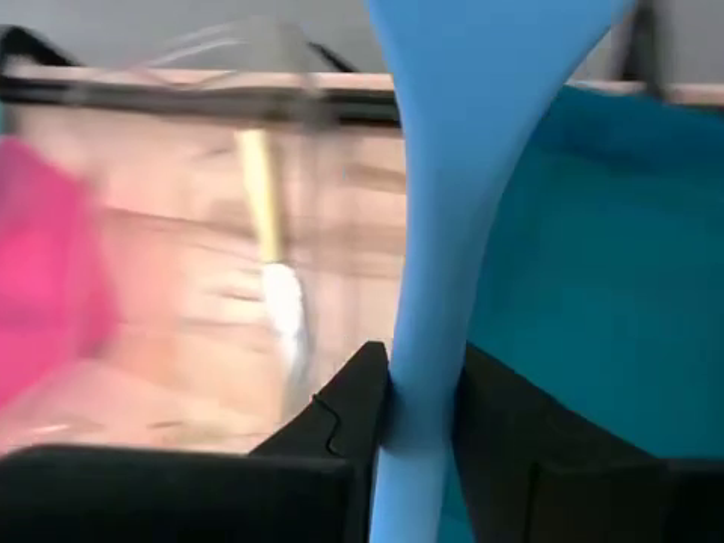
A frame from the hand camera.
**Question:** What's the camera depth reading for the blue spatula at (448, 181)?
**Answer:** 7.6 cm

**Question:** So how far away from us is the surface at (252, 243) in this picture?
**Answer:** 38.0 cm

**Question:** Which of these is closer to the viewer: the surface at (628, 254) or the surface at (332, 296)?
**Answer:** the surface at (628, 254)

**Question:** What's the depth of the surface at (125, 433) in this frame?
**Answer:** 37.6 cm

